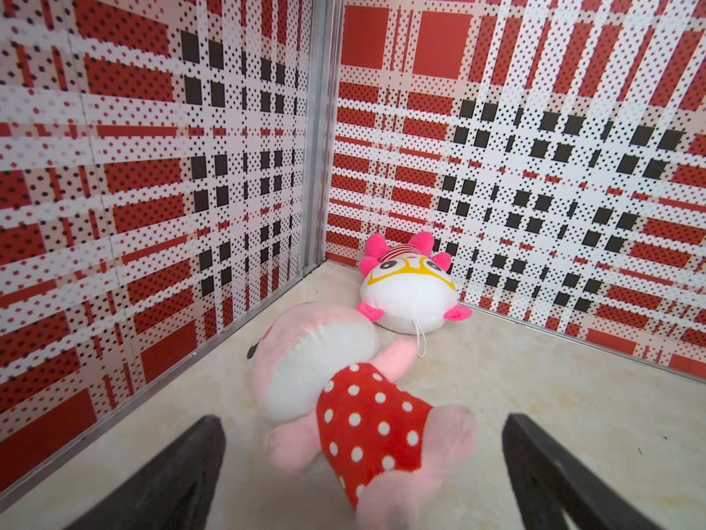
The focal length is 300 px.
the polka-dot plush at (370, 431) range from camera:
19.4 cm.
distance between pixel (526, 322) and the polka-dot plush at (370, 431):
41.0 cm.
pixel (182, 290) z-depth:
33.0 cm.
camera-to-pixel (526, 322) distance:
49.3 cm.
